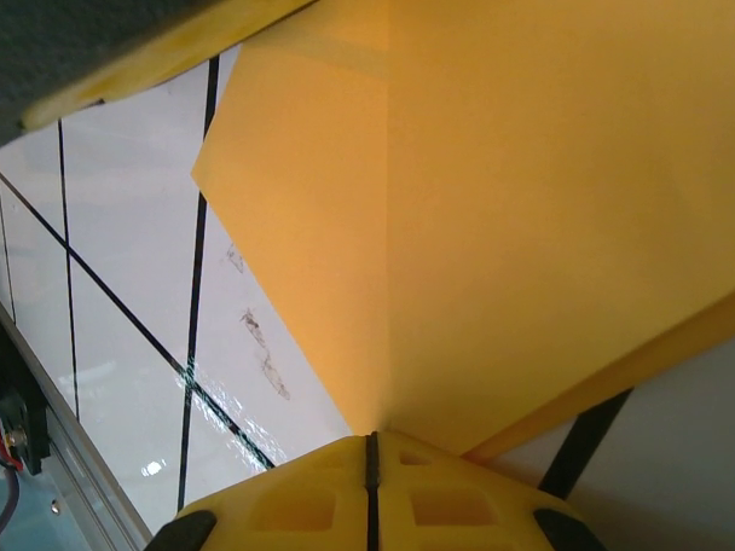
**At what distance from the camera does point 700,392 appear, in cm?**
Roughly 5.7 centimeters.

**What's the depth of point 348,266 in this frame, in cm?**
Roughly 9.2 centimeters.

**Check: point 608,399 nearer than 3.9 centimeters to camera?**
No.

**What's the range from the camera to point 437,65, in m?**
Roughly 0.072 meters.

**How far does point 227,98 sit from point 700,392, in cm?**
Roughly 10.2 centimeters.

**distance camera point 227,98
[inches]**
Roughly 4.2 inches.

